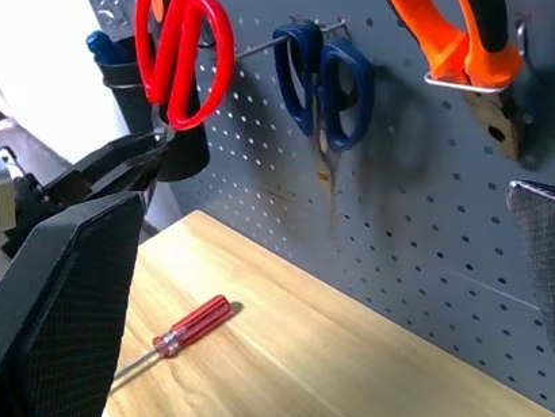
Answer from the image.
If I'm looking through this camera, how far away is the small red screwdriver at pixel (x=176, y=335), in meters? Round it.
0.55 meters
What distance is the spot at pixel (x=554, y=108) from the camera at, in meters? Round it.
0.26 meters
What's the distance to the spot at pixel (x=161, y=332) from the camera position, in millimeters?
592 millimeters
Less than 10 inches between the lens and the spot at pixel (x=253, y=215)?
no
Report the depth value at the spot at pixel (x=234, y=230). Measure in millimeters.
719 millimeters
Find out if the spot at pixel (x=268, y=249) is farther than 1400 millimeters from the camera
no
